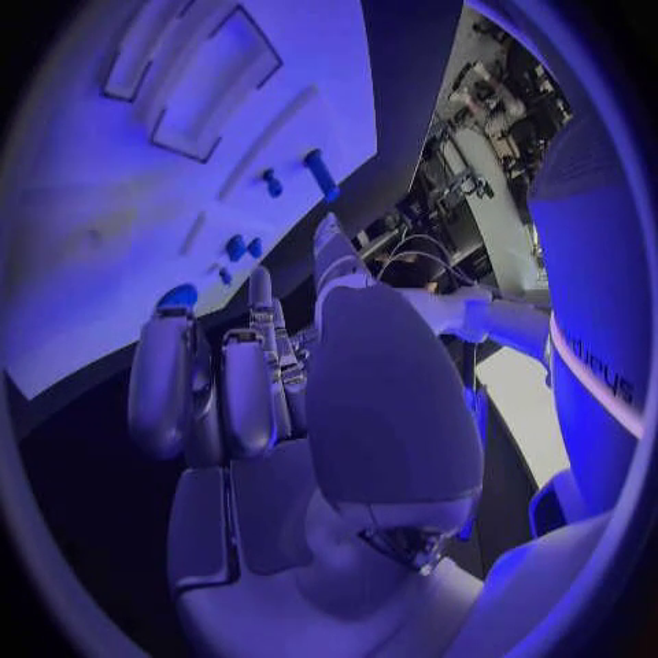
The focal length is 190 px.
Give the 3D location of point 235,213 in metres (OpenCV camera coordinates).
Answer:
(-0.094, -0.096, 0.166)

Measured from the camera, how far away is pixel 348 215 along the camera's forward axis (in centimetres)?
42.3

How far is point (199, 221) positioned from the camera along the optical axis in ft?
0.463

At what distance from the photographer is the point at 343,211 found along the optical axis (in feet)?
1.242

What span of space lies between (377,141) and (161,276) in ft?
1.008

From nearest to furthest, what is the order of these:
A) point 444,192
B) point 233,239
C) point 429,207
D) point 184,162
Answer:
1. point 184,162
2. point 233,239
3. point 429,207
4. point 444,192

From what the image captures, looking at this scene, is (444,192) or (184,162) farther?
(444,192)

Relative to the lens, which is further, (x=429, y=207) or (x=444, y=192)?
(x=444, y=192)

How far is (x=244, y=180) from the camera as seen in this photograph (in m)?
0.137

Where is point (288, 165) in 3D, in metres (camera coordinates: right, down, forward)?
(-0.036, -0.129, 0.155)

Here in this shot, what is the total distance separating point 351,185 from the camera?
0.287 m

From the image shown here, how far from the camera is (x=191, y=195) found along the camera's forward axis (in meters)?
0.112

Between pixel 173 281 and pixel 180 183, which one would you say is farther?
pixel 173 281

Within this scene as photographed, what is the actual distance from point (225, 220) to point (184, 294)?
10.7 centimetres

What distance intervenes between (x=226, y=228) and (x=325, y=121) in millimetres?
134

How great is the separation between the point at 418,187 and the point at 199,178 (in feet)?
2.140

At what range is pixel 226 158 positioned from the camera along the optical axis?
10.9 centimetres

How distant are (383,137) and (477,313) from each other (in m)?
0.418

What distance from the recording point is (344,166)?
221 mm

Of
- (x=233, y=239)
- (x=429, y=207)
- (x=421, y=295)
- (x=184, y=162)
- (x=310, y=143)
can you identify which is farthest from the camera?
(x=429, y=207)

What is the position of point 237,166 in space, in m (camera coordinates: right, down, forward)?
(-0.073, -0.108, 0.122)

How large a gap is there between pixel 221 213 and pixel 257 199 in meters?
0.039

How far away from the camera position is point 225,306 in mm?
411
